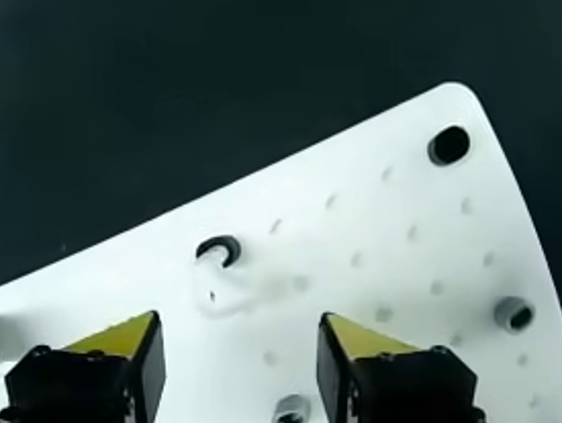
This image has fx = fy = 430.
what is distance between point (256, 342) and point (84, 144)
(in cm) They're about 10.1 centimeters apart.
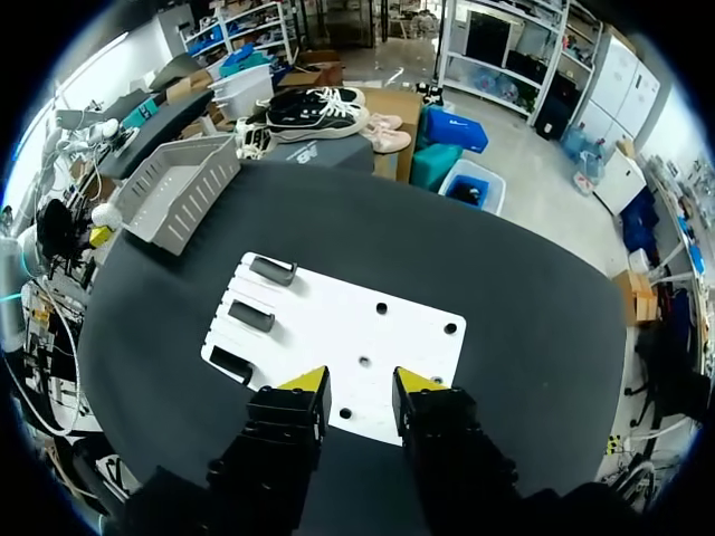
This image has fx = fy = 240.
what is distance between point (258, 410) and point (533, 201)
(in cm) They're about 187.5 centimeters apart.
